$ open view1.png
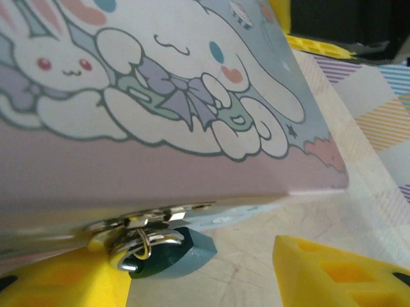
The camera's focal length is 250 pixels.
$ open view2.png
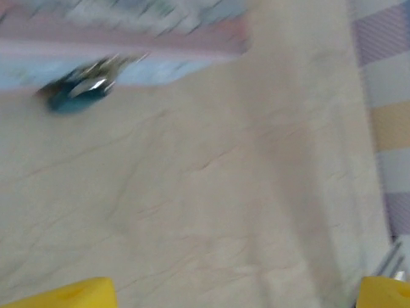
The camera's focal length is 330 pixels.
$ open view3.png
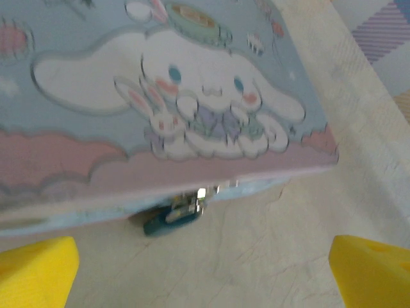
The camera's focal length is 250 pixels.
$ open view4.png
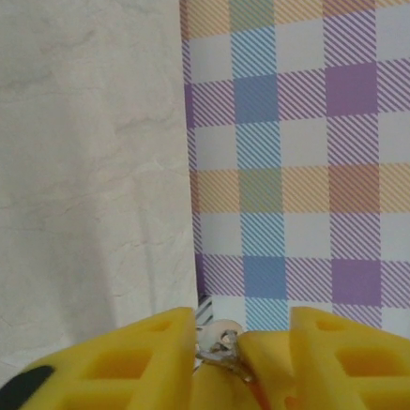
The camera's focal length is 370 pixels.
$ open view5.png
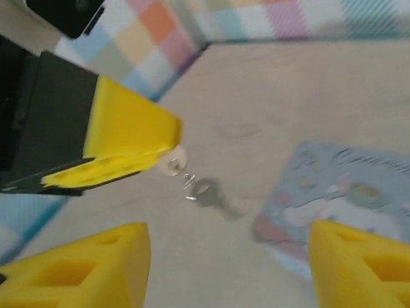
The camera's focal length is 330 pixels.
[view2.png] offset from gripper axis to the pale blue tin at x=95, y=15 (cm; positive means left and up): (5, 7)
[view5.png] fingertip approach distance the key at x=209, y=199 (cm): 31
